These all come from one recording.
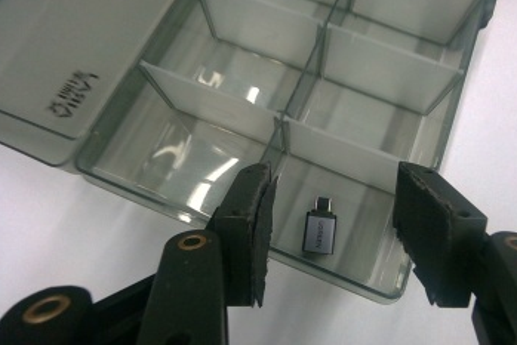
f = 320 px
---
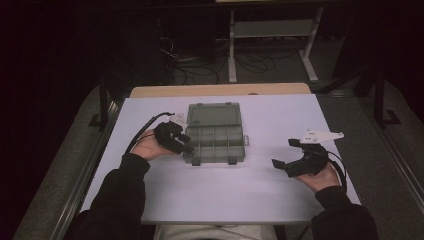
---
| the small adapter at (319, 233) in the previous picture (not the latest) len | 1 in |
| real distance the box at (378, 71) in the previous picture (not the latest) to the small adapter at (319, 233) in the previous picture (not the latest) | 3 in |
